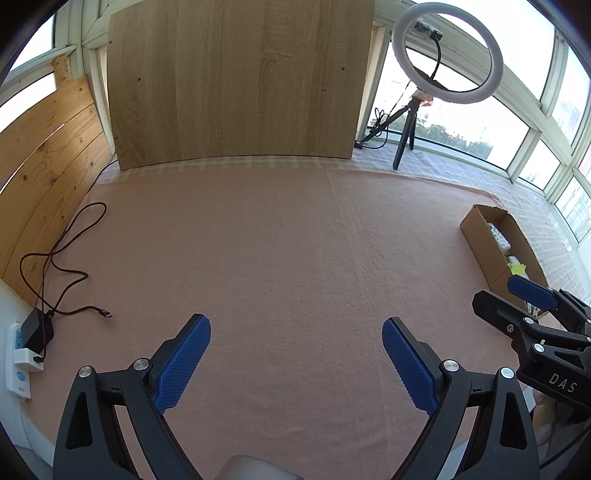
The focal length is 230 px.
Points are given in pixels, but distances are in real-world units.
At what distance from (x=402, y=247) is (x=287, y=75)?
15.68 inches

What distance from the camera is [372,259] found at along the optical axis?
0.331 metres

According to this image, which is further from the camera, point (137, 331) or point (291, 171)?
point (291, 171)

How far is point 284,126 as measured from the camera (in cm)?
43.8

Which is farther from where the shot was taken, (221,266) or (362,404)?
(221,266)

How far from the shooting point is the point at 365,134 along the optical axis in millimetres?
556

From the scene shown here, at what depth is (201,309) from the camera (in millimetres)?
260

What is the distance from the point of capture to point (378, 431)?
18.8 cm

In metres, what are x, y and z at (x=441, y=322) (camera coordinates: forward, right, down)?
(0.276, 0.213, 0.104)

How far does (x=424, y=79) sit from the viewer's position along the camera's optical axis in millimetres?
350

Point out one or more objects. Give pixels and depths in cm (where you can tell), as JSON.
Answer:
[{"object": "wooden board", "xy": [240, 81], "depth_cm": 35.3}, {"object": "black cable", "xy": [51, 253]}, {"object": "pink cloth", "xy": [296, 259], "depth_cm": 31.9}, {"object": "power strip", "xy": [20, 376]}]

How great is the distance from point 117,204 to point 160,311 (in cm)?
27.7

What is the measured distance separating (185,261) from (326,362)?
0.231 meters

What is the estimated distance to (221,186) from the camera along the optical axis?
39.8 cm

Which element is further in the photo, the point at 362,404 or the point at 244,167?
the point at 244,167

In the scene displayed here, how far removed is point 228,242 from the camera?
0.324 metres

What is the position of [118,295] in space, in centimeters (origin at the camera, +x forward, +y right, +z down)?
(24.8, -25.7, 6.3)

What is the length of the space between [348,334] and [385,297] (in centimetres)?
7.9
